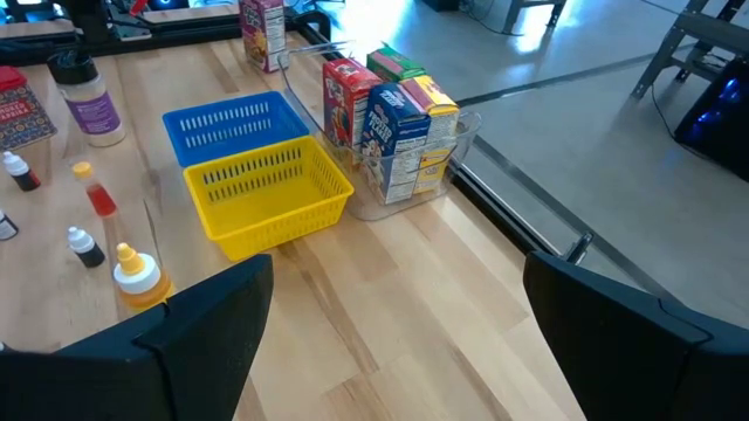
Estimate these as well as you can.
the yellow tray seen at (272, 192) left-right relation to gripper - left
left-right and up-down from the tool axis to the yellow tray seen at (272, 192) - 133 millimeters to the left and 88 millimeters down
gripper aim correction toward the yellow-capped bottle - 173 millimeters to the left and 88 millimeters down
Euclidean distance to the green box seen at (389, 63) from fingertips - 406 millimeters
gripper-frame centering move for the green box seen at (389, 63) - 10 millimeters to the right and 60 millimeters up
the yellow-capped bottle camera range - 271 millimeters
